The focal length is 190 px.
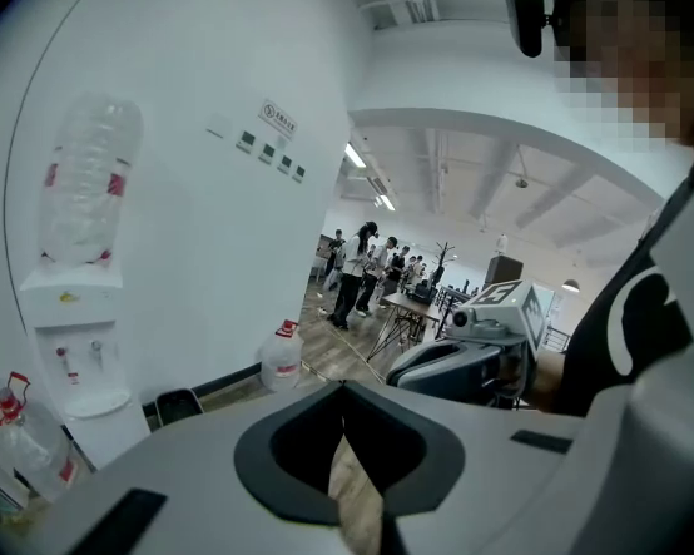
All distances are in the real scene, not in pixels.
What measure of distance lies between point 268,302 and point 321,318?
1.761 metres

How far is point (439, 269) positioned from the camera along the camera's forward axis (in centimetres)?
311.9

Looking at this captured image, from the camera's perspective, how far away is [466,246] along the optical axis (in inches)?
182.53

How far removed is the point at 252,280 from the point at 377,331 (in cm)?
246.6

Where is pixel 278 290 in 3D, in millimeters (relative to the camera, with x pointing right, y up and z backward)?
(-485, -87, -1290)

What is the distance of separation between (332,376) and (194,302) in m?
1.304

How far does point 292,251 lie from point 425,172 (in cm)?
406.4

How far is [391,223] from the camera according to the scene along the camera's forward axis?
507.7 cm

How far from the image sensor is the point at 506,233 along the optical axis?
4261 mm

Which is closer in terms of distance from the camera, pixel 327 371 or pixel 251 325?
pixel 251 325

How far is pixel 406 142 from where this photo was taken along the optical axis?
3.182 metres

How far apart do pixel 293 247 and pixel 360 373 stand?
4.463 ft

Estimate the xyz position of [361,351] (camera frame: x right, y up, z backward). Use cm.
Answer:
(18.6, -92.6, -225.9)

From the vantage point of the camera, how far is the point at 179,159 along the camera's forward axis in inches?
21.00

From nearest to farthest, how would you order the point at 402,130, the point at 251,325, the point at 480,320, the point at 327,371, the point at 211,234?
the point at 480,320, the point at 211,234, the point at 251,325, the point at 327,371, the point at 402,130

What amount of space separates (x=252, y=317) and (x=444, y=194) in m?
5.047

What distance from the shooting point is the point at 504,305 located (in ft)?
0.490

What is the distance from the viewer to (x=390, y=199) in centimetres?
490.3

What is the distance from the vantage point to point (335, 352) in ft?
6.689

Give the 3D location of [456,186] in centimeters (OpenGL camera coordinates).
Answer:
(260.7, 219.7, -397.2)

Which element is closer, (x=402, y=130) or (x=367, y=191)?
(x=402, y=130)

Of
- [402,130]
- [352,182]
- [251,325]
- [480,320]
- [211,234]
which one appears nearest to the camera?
[480,320]

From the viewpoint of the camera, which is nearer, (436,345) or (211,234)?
(436,345)
